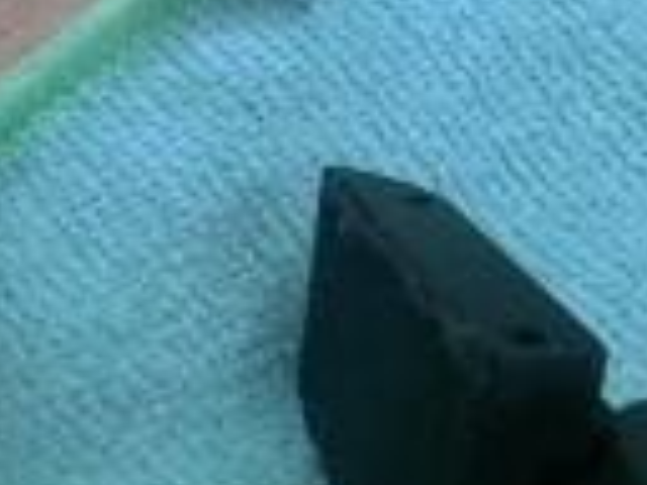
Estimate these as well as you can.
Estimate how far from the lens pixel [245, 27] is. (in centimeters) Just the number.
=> 11.8
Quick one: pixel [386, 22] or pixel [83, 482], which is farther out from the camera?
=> pixel [386, 22]
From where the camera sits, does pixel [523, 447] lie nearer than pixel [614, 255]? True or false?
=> true
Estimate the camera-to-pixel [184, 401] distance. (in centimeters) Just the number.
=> 9.9
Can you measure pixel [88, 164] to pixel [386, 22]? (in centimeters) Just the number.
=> 3.7
